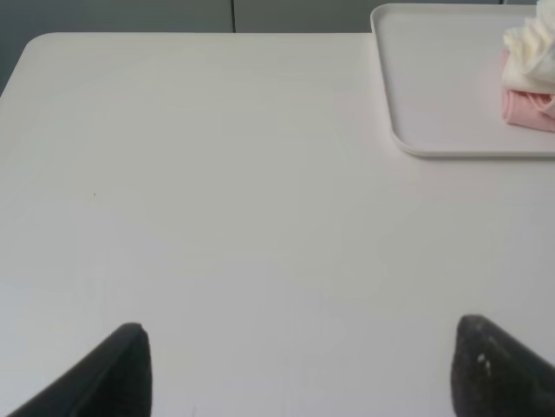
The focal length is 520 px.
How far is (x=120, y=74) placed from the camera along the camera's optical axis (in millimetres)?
602

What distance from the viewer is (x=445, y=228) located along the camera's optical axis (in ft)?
1.56

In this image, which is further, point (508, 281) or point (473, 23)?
point (473, 23)

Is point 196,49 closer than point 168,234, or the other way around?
point 168,234

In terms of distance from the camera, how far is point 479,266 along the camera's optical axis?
0.45 m

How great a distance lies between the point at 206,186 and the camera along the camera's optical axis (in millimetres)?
502

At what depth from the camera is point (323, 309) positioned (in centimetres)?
42.3

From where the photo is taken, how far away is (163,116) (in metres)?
0.56

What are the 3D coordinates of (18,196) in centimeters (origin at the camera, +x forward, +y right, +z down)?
(48.7, -24.1, -1.3)

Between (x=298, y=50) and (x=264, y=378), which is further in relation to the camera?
(x=298, y=50)

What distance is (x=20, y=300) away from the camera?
0.42 meters

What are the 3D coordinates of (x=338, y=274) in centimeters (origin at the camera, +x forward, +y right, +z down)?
(44.3, 4.7, 5.3)

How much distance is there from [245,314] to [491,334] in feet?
1.06

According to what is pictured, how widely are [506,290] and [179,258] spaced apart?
0.28 meters

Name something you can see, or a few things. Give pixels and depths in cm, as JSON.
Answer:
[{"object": "tray", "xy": [434, 87], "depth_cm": 60.5}]

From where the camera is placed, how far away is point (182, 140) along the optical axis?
54.0 cm

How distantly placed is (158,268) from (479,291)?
0.878 ft

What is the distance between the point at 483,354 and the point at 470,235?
388 mm
